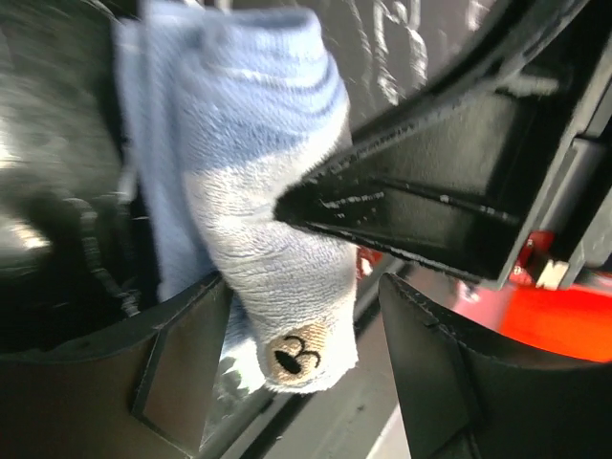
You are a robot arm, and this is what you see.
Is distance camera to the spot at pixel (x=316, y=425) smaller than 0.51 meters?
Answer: yes
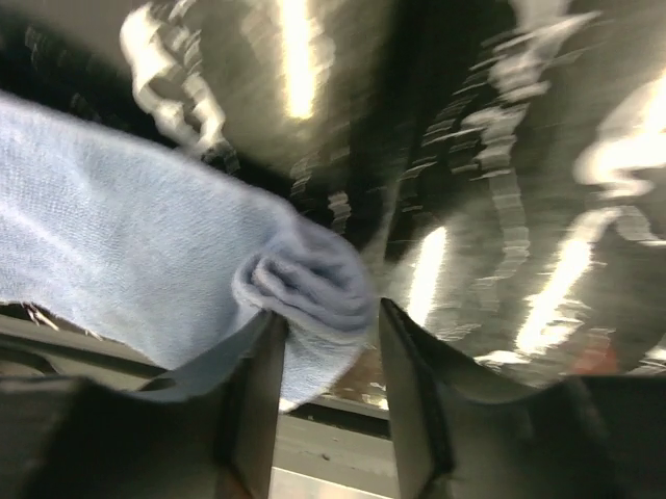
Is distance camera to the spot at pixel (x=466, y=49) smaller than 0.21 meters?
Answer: yes
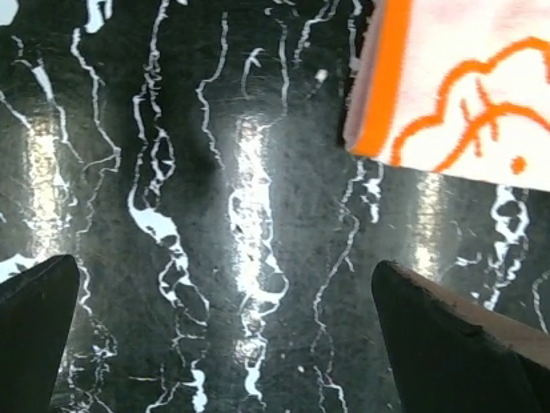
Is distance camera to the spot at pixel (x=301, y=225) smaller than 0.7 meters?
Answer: yes
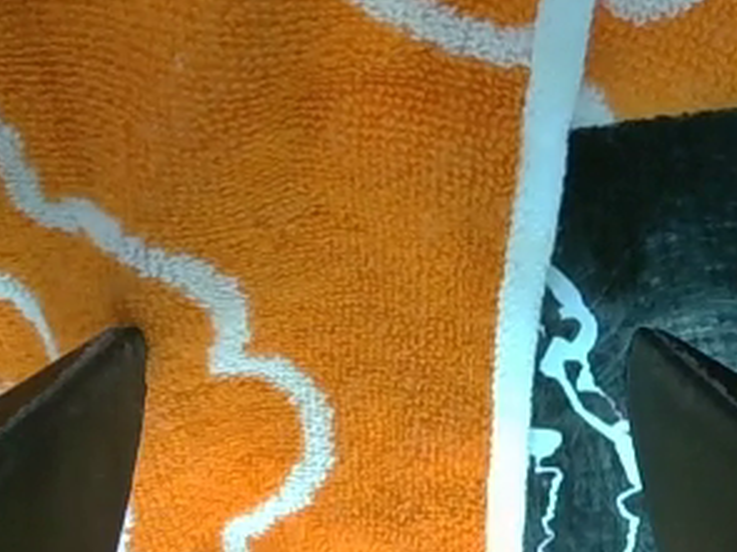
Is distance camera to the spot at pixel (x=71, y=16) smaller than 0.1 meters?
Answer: no
